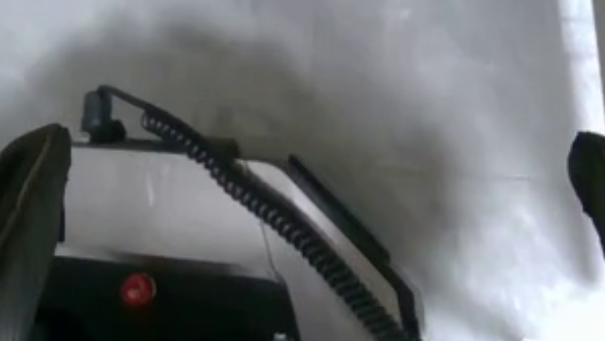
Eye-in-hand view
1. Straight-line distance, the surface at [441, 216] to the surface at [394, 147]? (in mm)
Somewhere around 96 millimetres.
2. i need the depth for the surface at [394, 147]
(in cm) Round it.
It's 78 centimetres away.
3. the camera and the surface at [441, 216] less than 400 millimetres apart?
No
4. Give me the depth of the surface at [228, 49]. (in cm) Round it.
Its depth is about 80 centimetres.
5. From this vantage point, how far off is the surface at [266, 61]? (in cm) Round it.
Around 79 centimetres.
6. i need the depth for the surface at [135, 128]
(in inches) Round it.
25 inches or so.
